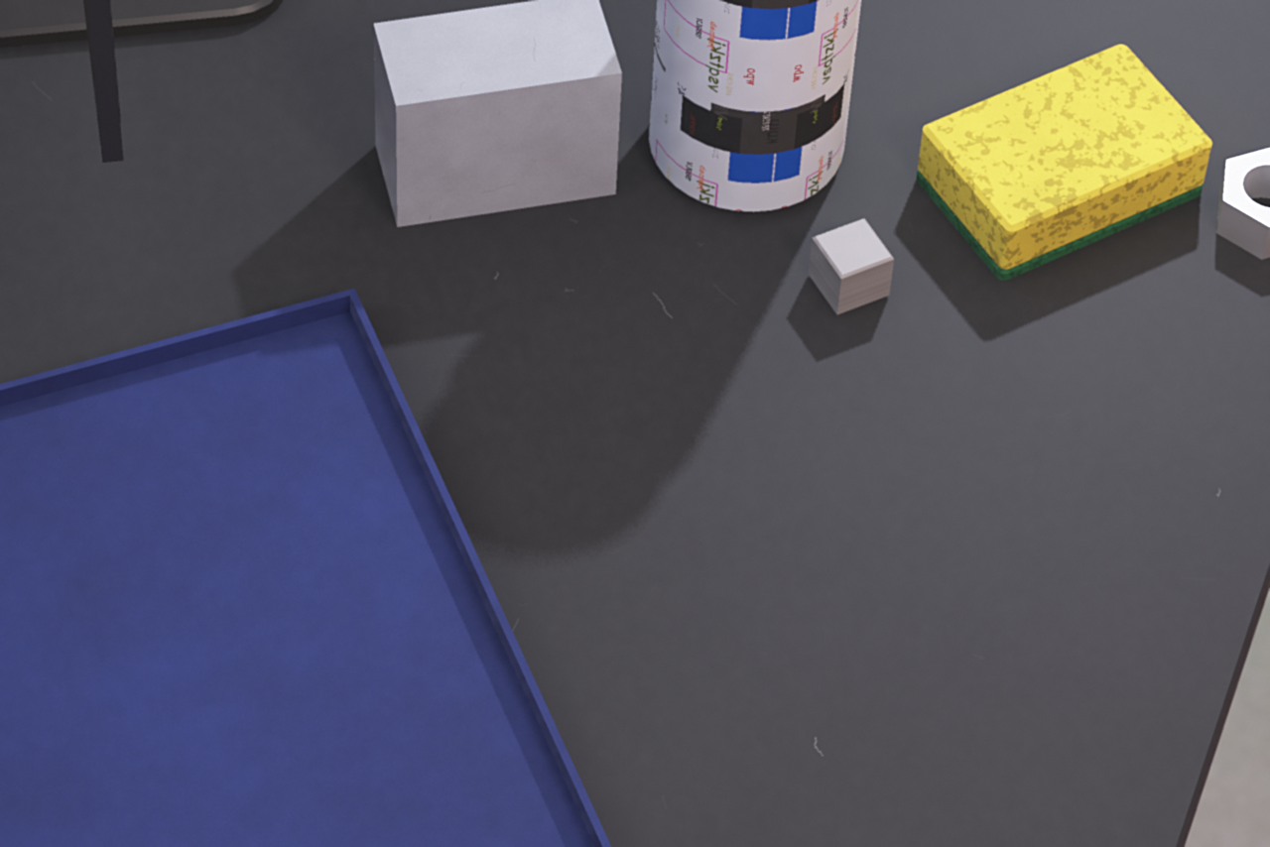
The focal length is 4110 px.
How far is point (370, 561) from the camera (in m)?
1.551
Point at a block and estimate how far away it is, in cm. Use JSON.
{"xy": [496, 109], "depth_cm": 162.1}
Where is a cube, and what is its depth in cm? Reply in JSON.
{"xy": [850, 266], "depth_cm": 162.5}
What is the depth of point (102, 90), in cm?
152.5
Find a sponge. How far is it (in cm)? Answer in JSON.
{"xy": [1063, 162], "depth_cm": 165.3}
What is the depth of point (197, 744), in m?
1.496
